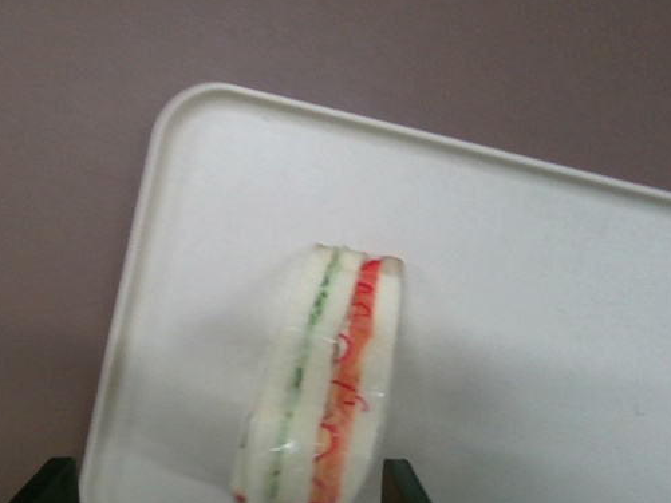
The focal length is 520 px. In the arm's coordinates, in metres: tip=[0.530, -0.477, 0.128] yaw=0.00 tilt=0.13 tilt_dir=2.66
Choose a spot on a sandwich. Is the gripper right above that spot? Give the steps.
Sandwich: pixel (320, 400)
Going straight down, the gripper lands at: (255, 419)
Offset right in the image ~ 0.026 m
Offset up in the image ~ 0.007 m
Image right, in the arm's axes = (cos(yaw), sin(yaw)) = (cos(0.00), sin(0.00)) = (1.000, 0.000)
Image up, in the arm's axes = (-sin(yaw), cos(yaw)) = (0.000, 1.000)
Move = offset right * image right + offset up * image up = 0.026 * (1.000, 0.000) + 0.007 * (0.000, 1.000) = (0.026, 0.007) m
New position = tip + move = (0.530, -0.477) + (0.026, 0.007) = (0.556, -0.470) m
Distance to move = sqrt(0.026**2 + 0.007**2) = 0.027 m
Lined up (within 0.02 m)? 0.027 >= 0.02, so no
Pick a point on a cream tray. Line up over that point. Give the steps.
Cream tray: pixel (537, 320)
Going straight down, the gripper lands at: (255, 419)
Offset right in the image ~ 0.136 m
Offset up in the image ~ 0.029 m
Image right, in the arm's axes = (cos(yaw), sin(yaw)) = (cos(0.00), sin(0.00)) = (1.000, 0.000)
Image up, in the arm's axes = (-sin(yaw), cos(yaw)) = (0.000, 1.000)
Move = offset right * image right + offset up * image up = 0.136 * (1.000, 0.000) + 0.029 * (0.000, 1.000) = (0.136, 0.029) m
New position = tip + move = (0.530, -0.477) + (0.136, 0.029) = (0.666, -0.448) m
Distance to move = sqrt(0.136**2 + 0.029**2) = 0.139 m
Lined up before the move (within 0.02 m)? 0.139 >= 0.02, so no
